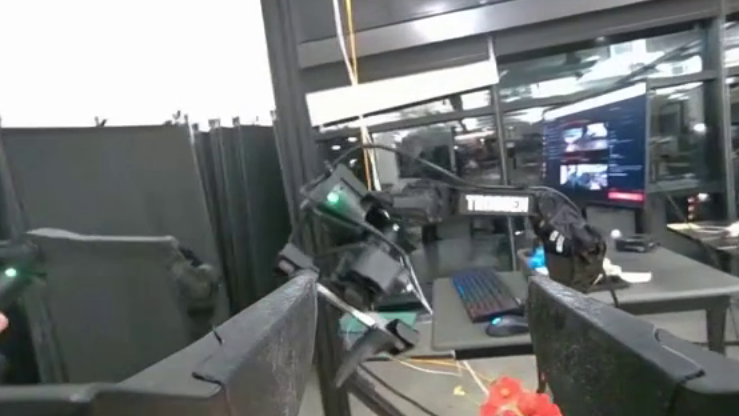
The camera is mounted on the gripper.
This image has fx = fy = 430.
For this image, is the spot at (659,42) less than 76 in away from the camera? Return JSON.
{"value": false}
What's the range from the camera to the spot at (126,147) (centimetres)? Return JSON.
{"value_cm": 218.2}
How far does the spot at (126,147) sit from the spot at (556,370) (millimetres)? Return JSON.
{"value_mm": 2459}
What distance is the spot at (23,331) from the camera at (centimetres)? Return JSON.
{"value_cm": 206.6}
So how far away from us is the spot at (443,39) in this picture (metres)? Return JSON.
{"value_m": 3.238}
